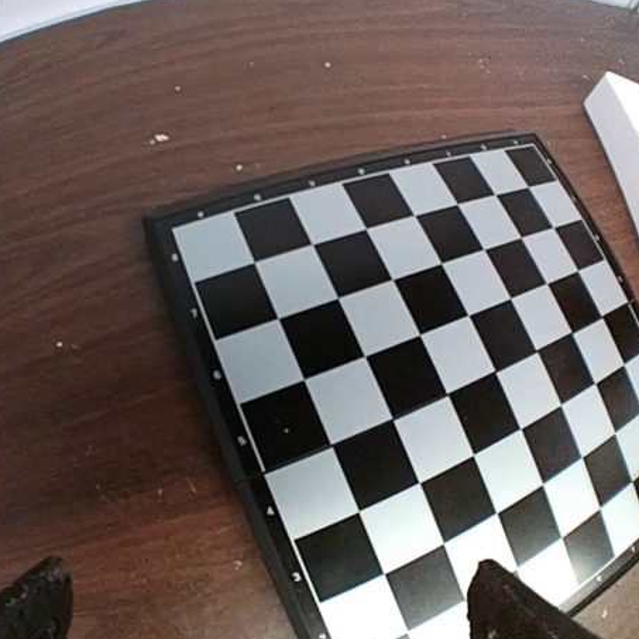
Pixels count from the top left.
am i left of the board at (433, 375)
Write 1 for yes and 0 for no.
1
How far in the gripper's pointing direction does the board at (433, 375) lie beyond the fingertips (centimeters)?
Around 13.2 cm
